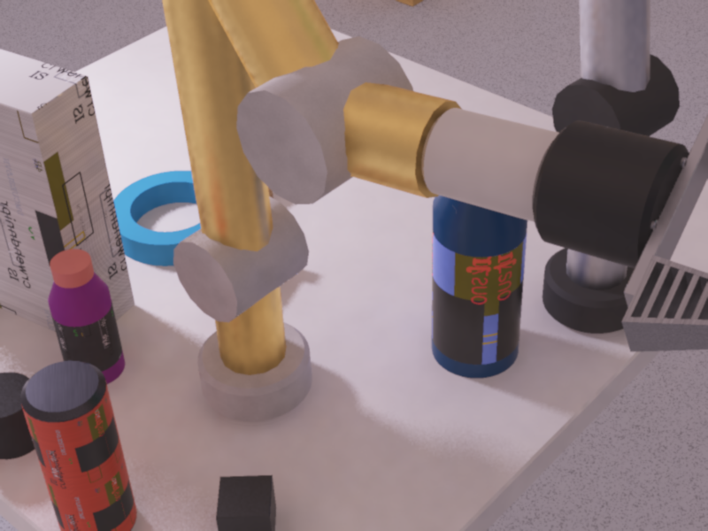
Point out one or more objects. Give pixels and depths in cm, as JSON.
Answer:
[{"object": "can", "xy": [79, 447], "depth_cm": 73.2}, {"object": "cube", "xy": [246, 504], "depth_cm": 78.1}]

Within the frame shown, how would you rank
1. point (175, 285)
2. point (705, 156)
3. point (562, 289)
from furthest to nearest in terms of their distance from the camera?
point (175, 285), point (562, 289), point (705, 156)

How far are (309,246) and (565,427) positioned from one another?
11.73 inches

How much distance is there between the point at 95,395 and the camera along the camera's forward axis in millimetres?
727

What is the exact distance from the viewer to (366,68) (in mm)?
607

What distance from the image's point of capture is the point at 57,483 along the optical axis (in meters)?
0.755

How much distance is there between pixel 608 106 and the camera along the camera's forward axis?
2.672 ft

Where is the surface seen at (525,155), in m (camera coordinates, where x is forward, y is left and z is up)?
(0.544, -0.079, 0.051)

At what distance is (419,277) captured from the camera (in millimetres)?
1010

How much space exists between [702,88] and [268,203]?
181.6 centimetres

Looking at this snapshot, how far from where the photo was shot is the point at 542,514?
1587 millimetres

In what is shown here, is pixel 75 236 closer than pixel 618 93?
No

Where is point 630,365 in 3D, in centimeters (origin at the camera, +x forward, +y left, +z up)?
(92.7, -21.8, -7.9)

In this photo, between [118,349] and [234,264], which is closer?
[234,264]

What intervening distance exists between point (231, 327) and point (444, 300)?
0.160 metres

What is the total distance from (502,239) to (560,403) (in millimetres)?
146

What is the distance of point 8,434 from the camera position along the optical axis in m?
0.850

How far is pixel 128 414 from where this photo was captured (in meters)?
0.897
